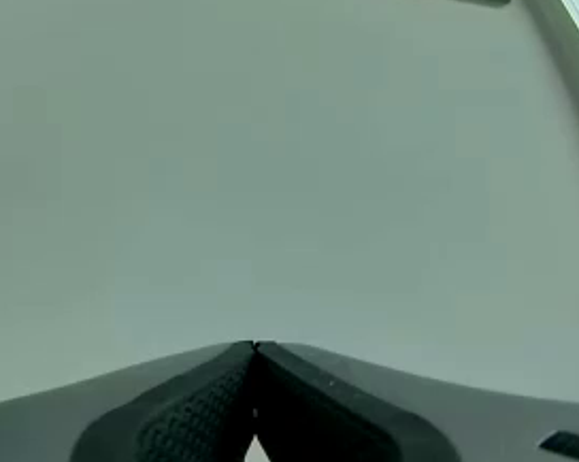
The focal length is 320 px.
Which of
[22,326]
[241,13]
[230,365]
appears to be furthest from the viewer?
[241,13]

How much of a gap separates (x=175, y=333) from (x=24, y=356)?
0.134m

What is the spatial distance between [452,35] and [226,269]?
1.186 feet

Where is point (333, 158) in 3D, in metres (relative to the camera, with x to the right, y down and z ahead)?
(0.038, -0.061, 0.269)

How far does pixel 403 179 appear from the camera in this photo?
27.4cm

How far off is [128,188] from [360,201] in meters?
0.193

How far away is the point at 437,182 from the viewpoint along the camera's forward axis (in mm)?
279

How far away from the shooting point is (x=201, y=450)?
78 millimetres

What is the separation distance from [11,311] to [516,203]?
47.0cm

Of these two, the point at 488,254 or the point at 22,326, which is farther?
the point at 488,254

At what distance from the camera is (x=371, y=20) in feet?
1.010

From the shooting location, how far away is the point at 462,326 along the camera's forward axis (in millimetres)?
259

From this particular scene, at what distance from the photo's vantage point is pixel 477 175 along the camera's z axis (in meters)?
0.287

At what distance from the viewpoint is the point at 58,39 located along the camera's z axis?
260mm

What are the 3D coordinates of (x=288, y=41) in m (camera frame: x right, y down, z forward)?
(0.002, -0.189, 0.288)

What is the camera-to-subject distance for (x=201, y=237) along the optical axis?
0.244 meters

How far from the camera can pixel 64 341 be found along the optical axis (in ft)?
0.708

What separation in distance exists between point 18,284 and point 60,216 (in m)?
0.070

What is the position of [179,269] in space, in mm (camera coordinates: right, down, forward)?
(-84, 31, 238)

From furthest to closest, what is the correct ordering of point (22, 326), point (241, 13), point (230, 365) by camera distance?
point (241, 13) → point (22, 326) → point (230, 365)

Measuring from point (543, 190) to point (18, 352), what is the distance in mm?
517

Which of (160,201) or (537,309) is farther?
(537,309)

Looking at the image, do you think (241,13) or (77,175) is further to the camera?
(241,13)
